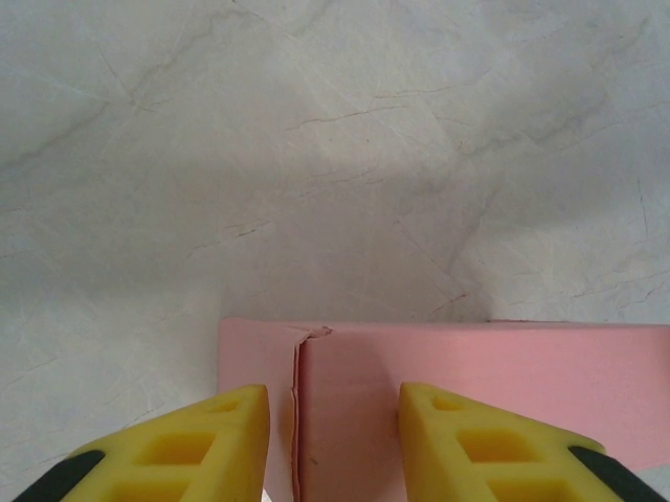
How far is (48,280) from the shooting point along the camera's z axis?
0.153 meters

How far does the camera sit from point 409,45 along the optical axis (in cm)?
23.1

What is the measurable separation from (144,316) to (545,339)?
0.145 m

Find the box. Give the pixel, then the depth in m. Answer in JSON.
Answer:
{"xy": [482, 367], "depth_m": 0.107}

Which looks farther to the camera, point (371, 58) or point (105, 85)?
point (371, 58)

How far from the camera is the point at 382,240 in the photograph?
213 millimetres

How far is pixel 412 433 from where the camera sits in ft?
0.257

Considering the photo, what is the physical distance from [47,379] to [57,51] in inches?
5.00

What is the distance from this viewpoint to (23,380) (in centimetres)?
14.8

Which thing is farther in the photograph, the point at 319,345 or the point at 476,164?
the point at 476,164

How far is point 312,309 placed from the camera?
0.195 m

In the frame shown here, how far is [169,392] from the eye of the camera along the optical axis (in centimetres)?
16.7

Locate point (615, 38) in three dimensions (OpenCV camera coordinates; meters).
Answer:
(0.218, -0.164, 0.310)

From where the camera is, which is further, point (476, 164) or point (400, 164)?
point (476, 164)

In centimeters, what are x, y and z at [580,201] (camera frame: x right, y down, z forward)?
(17.2, -3.5, 27.8)

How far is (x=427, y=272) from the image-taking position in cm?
22.3

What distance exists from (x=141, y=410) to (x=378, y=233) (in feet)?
0.438
